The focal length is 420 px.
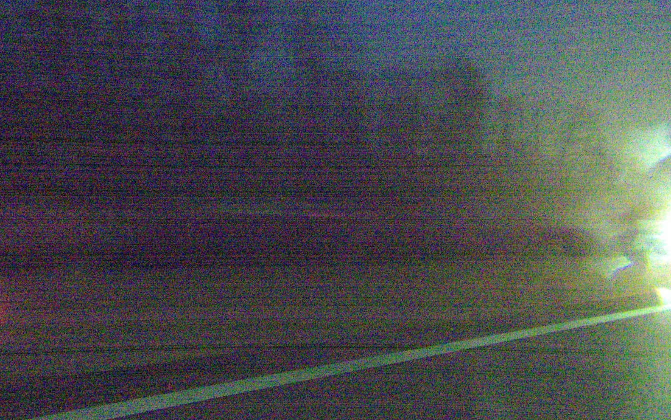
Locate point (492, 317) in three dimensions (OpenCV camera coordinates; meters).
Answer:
(2.76, 1.82, 7.51)

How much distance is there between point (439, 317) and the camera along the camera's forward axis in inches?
269

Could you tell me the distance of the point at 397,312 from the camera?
644cm

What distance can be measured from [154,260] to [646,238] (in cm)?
1672

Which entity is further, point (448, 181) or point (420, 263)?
point (448, 181)

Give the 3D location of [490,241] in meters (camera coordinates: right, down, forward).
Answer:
(3.58, 0.70, 9.89)

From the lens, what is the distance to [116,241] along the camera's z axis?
5592mm

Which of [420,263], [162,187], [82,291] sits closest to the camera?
[82,291]

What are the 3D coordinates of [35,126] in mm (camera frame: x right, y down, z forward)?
(-20299, -5434, 27338)

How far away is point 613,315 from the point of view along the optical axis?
7.90 metres

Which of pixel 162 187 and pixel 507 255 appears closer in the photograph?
pixel 507 255

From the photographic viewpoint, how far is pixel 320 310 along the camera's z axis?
5710mm

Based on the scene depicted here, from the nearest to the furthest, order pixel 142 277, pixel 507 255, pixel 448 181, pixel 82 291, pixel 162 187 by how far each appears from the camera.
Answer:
pixel 82 291
pixel 142 277
pixel 507 255
pixel 162 187
pixel 448 181

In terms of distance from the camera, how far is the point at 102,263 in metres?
5.03

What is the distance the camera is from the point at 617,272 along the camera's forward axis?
36.0 feet

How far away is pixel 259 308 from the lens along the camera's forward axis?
5193 millimetres

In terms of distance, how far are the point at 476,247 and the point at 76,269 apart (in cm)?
736

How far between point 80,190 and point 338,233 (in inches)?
1100

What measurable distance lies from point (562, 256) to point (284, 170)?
4073cm

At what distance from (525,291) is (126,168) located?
31.9 meters

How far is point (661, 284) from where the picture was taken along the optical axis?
39.6 feet

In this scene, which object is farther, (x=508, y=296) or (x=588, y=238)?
(x=588, y=238)

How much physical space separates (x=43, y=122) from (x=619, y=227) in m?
33.0
